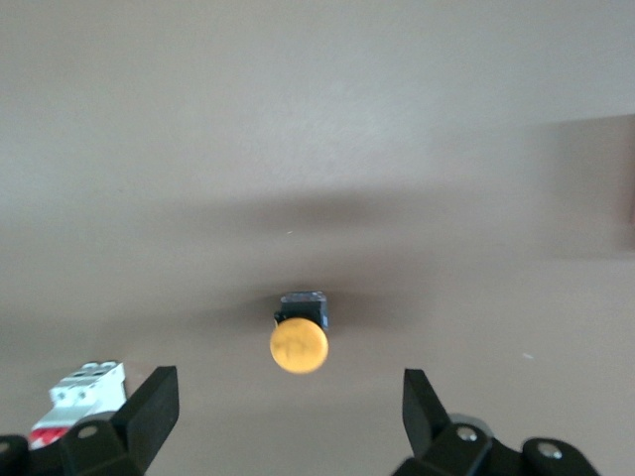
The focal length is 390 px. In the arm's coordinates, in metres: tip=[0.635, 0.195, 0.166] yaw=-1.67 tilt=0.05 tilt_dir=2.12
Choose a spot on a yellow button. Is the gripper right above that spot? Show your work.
Yellow button: pixel (299, 344)
Spot straight below the gripper: (313, 280)
Gap right in the image ≈ -0.007 m
Gap up in the image ≈ -0.025 m
Image right, in the arm's axes = (cos(yaw), sin(yaw)) = (cos(-1.67), sin(-1.67)) = (-0.099, -0.995)
Image up, in the arm's axes = (-sin(yaw), cos(yaw)) = (0.995, -0.099)
Move = gap right · image right + gap up · image up = -0.007 · (-0.099, -0.995) + (-0.025) · (0.995, -0.099) = (-0.024, 0.009) m
Target = tip + move = (0.635, 0.195) + (-0.024, 0.009) = (0.611, 0.204) m
Length of the move = √((-0.024)² + 0.009²) = 0.026 m
Lined up (within 0.02 m)? 0.026 ≥ 0.02, so no
